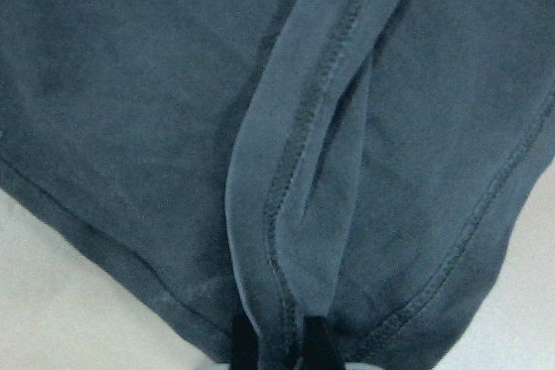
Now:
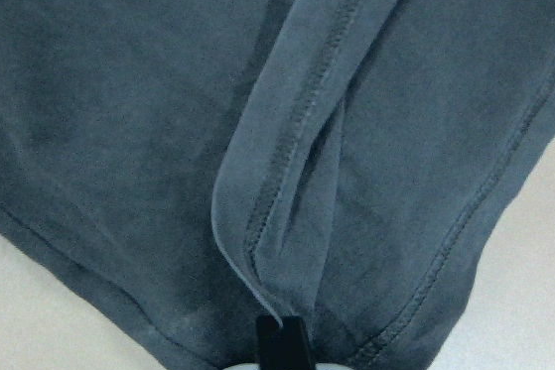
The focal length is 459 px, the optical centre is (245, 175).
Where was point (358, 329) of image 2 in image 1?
[382, 301]
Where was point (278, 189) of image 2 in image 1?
[302, 148]
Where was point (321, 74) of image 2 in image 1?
[349, 25]
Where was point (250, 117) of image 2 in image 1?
[275, 72]
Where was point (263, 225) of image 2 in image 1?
[286, 188]
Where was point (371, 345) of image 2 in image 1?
[396, 317]
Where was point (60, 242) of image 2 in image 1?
[71, 201]
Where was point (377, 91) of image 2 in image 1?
[408, 50]
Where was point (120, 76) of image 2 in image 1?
[137, 25]
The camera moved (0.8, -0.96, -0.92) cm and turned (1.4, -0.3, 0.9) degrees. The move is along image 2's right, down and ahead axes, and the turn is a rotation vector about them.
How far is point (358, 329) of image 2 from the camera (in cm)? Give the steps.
In image 1: (382, 301)
Lens distortion: small
Corrected for the turn = (382, 301) rotated by (-1.4, 0.3, -0.9) degrees = (388, 311)
Parallax in x = 388 − 358 = 30 px
Pixels from centre = 388 − 245 = 143 px
Depth = (focal length × move right − pixels from centre × move ahead) / parallax = (459 × 0.8 − 143 × (-0.92)) / 30 = (367.2 − (-131.56)) / 30 = 498.76 / 30 = 16.6 cm
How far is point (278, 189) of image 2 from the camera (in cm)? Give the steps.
In image 1: (302, 148)
Lens distortion: small
Corrected for the turn = (302, 148) rotated by (-1.4, 0.3, -0.9) degrees = (304, 158)
Parallax in y = 158 − 189 = -31 px
Pixels from centre = 158 − 175 = -17 px
Depth = (focal length × move down − pixels from centre × move ahead) / parallax = (459 × (-0.96) − (-17) × (-0.92)) / (-31) = (-440.64 − 15.64) / (-31) = -456.28 / (-31) = 14.7 cm
